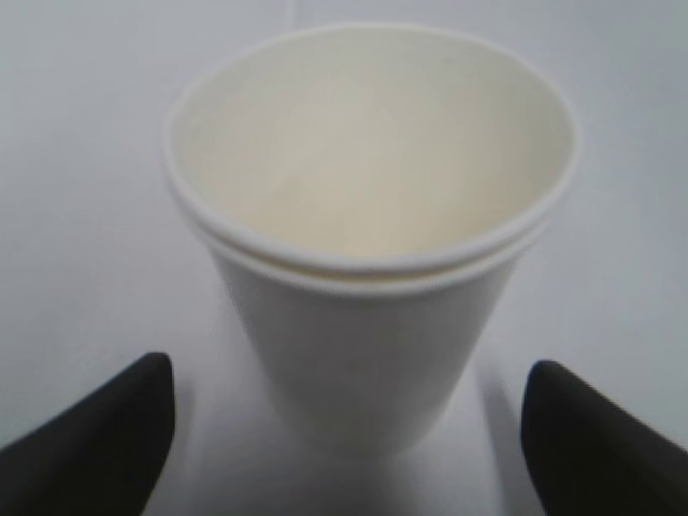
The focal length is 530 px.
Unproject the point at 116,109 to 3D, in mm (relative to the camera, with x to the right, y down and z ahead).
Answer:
(-107, -62, 251)

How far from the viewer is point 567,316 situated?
159 millimetres

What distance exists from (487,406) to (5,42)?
32.7 cm

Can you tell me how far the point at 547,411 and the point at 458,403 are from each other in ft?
0.14

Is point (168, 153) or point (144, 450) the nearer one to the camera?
point (144, 450)

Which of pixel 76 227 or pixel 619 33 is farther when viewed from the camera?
pixel 619 33

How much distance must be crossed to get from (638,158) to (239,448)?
188mm

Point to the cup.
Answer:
(371, 230)

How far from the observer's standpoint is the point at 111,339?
156mm

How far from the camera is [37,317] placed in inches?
6.38

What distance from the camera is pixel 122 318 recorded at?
0.16 m

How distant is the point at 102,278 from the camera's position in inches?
6.82

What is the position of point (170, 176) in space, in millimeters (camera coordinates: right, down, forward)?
(-67, -24, 204)

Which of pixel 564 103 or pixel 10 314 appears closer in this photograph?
pixel 10 314

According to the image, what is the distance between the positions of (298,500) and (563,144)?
0.17 m

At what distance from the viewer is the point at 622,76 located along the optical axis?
265 millimetres

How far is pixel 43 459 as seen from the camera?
2.90 inches

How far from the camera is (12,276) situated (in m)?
0.17
